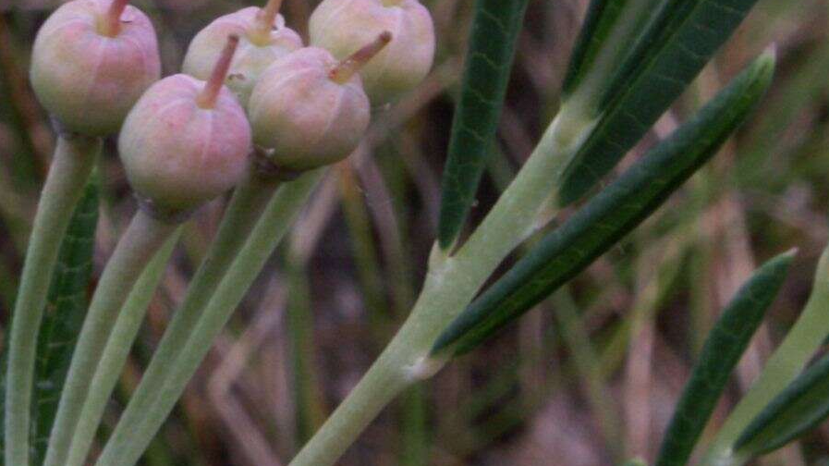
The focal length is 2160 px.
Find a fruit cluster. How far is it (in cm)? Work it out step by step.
Position in the image: (232, 85)
Edges: (45, 108), (432, 58)
Size in the image = √((432 - 45)² + (108 - 58)²) = 390 px
Actual size ≈ 1.3 cm
Depth = focal length · actual size / size in the image = 2160 · 1.3 / 390 = 7.2 cm
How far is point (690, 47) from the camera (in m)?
0.074
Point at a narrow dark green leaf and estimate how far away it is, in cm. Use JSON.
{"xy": [505, 1], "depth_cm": 7.5}
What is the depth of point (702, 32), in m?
0.074
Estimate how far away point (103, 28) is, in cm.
7.3
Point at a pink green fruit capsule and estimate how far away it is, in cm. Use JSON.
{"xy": [94, 61], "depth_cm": 7.3}
